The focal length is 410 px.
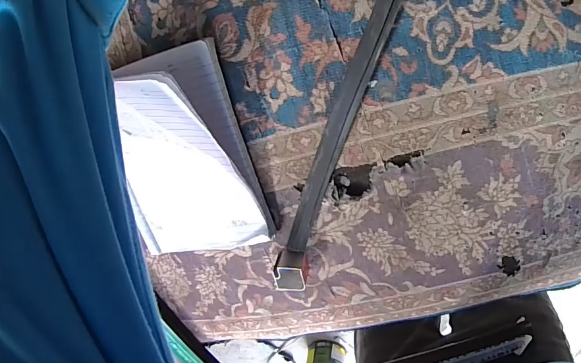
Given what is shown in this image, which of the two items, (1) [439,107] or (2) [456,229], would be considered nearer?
(1) [439,107]

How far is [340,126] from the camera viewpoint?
326 mm

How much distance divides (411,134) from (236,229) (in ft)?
0.616

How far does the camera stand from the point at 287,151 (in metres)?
0.355

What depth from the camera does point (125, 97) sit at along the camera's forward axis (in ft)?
1.077

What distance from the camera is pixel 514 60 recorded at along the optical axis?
0.271m

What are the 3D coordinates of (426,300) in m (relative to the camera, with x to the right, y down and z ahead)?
(0.140, 0.131, 0.409)

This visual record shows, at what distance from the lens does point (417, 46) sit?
0.287 m

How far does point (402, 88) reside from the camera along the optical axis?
0.305m

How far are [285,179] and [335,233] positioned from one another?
2.80 inches

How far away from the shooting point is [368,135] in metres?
0.331

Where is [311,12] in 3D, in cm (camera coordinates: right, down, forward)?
(1.0, -12.7, 29.2)

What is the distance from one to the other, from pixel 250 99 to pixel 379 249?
0.185 metres

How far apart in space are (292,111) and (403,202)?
0.127 metres

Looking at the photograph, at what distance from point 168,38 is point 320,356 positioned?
1.449 m

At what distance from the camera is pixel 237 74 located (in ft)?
1.084

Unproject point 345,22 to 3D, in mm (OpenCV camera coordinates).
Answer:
(37, -119, 289)

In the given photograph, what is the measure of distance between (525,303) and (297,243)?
34.2cm

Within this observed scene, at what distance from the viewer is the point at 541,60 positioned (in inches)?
10.41

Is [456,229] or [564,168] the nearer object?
[564,168]
